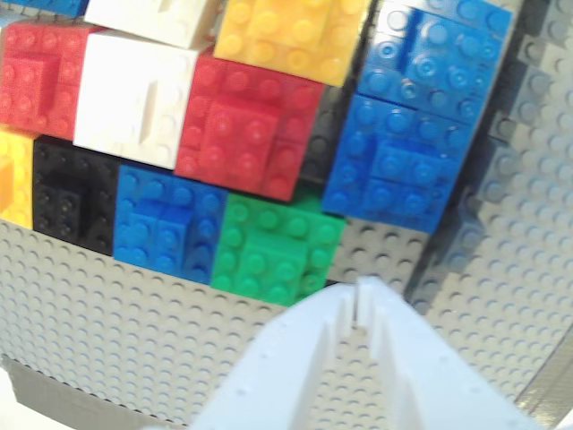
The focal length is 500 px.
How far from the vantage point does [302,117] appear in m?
0.116

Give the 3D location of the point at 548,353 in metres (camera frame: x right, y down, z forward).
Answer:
(0.101, 0.068, 0.177)

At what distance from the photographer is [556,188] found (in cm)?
14.4

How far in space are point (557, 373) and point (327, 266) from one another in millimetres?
135

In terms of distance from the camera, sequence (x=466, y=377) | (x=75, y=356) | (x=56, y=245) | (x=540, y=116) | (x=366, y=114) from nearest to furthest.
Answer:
(x=466, y=377), (x=366, y=114), (x=540, y=116), (x=56, y=245), (x=75, y=356)

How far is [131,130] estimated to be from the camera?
11.5 cm

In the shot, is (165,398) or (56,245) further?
(165,398)

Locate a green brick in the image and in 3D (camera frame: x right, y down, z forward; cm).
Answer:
[273, 246], at (-1.0, 1.3, 12.2)

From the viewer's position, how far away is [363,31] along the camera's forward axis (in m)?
0.123

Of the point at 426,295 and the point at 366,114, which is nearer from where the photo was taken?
the point at 366,114

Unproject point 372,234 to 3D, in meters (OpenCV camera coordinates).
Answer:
(0.018, 0.012, 0.154)

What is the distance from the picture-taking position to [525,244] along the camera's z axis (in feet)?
0.510

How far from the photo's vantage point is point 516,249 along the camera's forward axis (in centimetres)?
15.6

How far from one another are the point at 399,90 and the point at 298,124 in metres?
0.025

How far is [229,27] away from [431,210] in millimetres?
68

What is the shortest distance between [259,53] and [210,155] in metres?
0.026

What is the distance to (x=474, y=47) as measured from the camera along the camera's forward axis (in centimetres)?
9.6

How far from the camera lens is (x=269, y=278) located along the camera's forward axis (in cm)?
12.4
